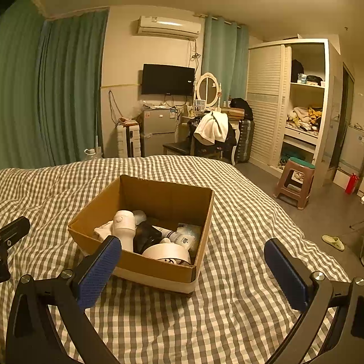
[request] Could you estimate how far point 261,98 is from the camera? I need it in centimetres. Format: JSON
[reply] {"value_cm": 229.3}
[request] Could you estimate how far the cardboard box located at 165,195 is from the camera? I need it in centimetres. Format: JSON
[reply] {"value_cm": 38.0}
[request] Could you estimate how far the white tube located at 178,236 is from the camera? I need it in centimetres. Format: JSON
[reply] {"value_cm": 32.3}
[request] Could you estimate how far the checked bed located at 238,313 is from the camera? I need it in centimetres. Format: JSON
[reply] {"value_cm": 22.0}
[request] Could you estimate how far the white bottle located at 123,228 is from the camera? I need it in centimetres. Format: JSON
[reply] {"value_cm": 28.3}
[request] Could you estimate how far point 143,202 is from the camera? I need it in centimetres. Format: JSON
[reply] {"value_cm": 40.2}
